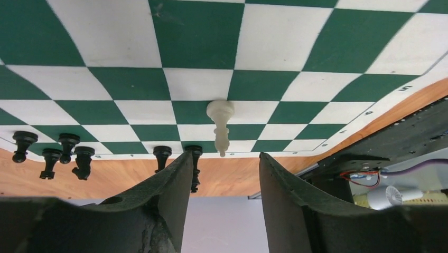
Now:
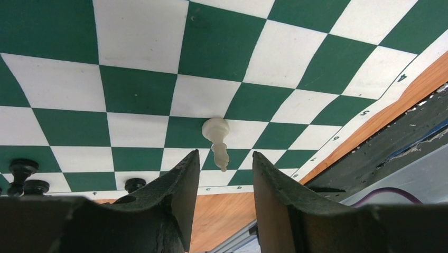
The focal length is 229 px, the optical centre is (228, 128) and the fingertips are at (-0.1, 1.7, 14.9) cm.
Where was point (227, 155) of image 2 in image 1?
[226, 140]
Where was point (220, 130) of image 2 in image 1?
[223, 113]
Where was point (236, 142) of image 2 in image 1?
[248, 118]
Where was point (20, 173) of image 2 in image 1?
[66, 145]
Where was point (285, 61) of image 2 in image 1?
[281, 45]
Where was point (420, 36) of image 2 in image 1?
out of view
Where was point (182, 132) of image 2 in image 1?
[188, 112]
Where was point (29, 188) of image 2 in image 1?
[79, 153]
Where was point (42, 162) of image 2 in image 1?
[81, 135]
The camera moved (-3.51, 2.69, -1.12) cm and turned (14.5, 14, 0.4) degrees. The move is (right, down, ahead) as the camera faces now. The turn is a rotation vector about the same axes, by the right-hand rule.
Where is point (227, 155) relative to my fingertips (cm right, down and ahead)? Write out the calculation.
Same point in image 1: (226, 140)
Lens distortion: small
Without the rotation = (226, 140) rotated by (-14.5, -14, -0.4) degrees = (167, 202)
Shift in x = 167 - 227 = -60 px
Pixels from centre = 167 - 228 = -61 px
Depth = (focal length * move right - pixels from centre * move ahead) / shift = (229 * (-3.51) - (-61) * (-1.12)) / (-60) = (-803.79 - 68.32) / (-60) = -872.11 / (-60) = 14.5 cm
Right of the camera = (x - centre x) * depth / focal length = (227 - 228) * 14.5 / 229 = -0.1 cm
Down from the camera = (y - centre y) * depth / focal length = (155 - 128) * 14.5 / 229 = 1.7 cm
From the fingertips = (right, down, depth) - fingertips = (-0.1, 1.7, 14.5) - (-0.1, 1.7, 14.9) = (0.0, 0.0, -0.4) cm
Is that point where the fingertips would close? yes
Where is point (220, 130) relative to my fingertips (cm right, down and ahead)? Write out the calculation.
Same point in image 1: (223, 113)
Lens distortion: small
Without the rotation = (223, 113) rotated by (-14.5, -14, -0.4) degrees = (165, 173)
Shift in x = 165 - 220 = -55 px
Pixels from centre = 165 - 228 = -63 px
Depth = (focal length * move right - pixels from centre * move ahead) / shift = (229 * (-3.51) - (-63) * (-1.12)) / (-55) = (-803.79 - 70.56) / (-55) = -874.35 / (-55) = 15.9 cm
Right of the camera = (x - centre x) * depth / focal length = (220 - 228) * 15.9 / 229 = -0.6 cm
Down from the camera = (y - centre y) * depth / focal length = (130 - 128) * 15.9 / 229 = 0.1 cm
From the fingertips = (right, down, depth) - fingertips = (-0.6, 0.1, 15.9) - (-0.1, 1.7, 14.9) = (-0.5, -1.6, 1.0) cm
Is that point where the fingertips would close? no
